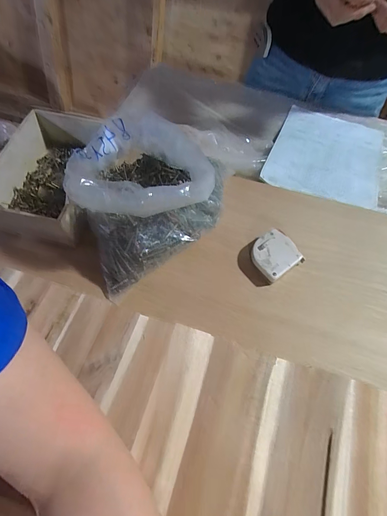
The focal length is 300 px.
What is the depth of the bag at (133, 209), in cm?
41.1
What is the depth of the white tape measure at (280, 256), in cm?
42.8
